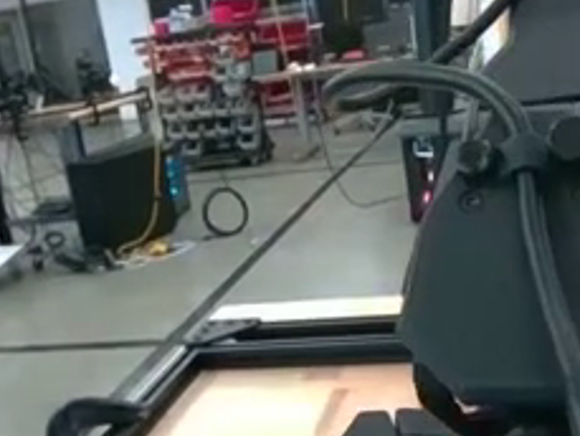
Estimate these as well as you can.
Query: Estimate how far from the lens point [44, 396] is. Measure in meters. Answer in a sentence.
Result: The range from the camera to point [44, 396] is 2.86 meters.
Query: Estimate how far from the lens point [325, 414] is. Measure in meters. Answer in a sentence.
Result: The estimated depth of point [325, 414] from the camera is 0.64 meters.
Query: Would you say point [312, 330] lies more than 0.39 meters from where the camera is?
Result: yes
